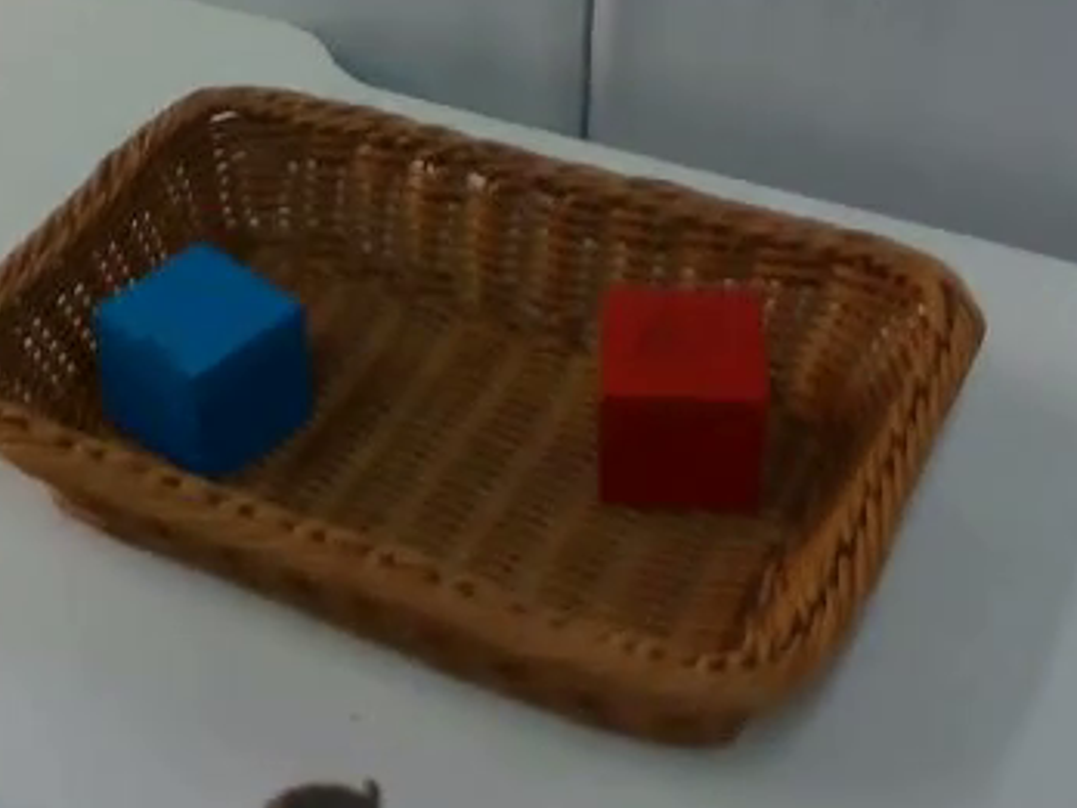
<question>If a slot were just wide enough for the basket at pixel column 434, row 521 to pass through, could the solid red cube at pixel column 682, row 400 pass through it too?</question>
<answer>Yes</answer>
<question>Of the two ends of the x-interval covering the solid red cube at pixel column 682, row 400 and the blue cube at pixel column 208, row 369, which, right or left, is set by the solid red cube at pixel column 682, row 400?</question>
<answer>Right</answer>
<question>If the picture were mirrored vertically, on which side of the blue cube at pixel column 208, row 369 would the solid red cube at pixel column 682, row 400 show up, right or left?</question>
<answer>Right</answer>
